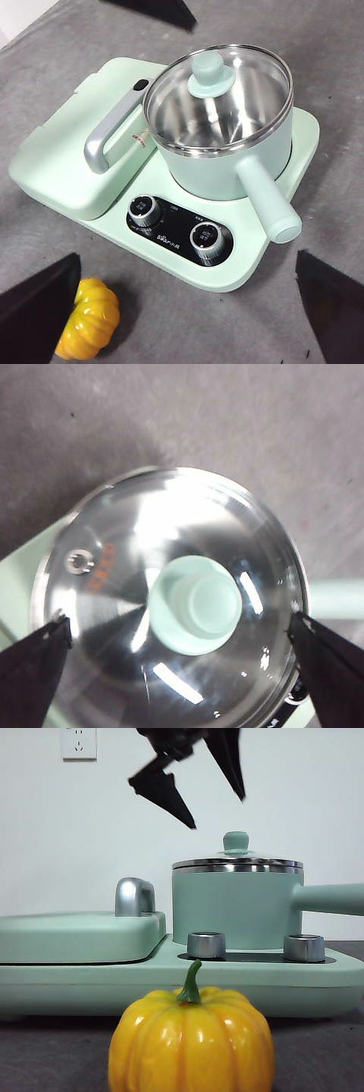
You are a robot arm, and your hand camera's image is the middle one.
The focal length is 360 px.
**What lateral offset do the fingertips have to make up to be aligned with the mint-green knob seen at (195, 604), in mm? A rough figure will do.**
Right 5 millimetres

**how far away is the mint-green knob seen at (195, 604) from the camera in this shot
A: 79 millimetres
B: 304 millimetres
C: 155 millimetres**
C

